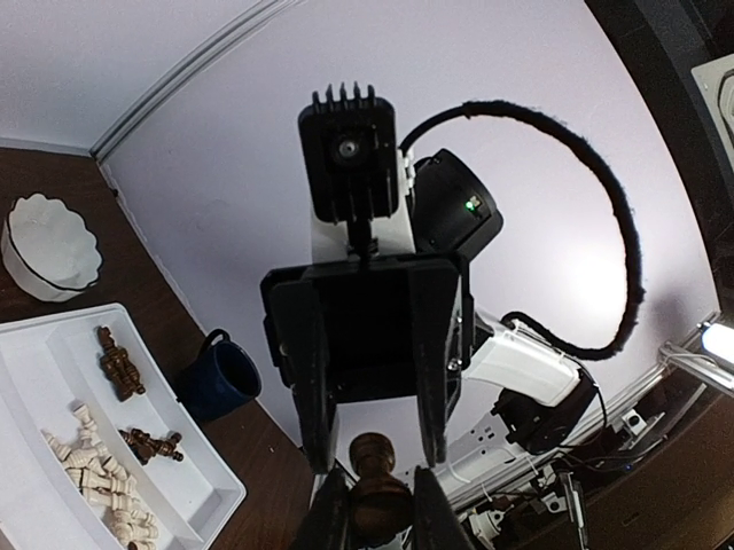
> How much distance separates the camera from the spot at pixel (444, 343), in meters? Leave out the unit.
0.132
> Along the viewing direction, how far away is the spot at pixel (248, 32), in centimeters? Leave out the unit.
55.9
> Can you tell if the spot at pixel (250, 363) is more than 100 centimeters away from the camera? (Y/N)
N
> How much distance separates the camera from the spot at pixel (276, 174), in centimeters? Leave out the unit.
61.4
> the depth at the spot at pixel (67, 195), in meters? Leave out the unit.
0.432
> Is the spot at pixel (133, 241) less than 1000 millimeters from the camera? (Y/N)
Y
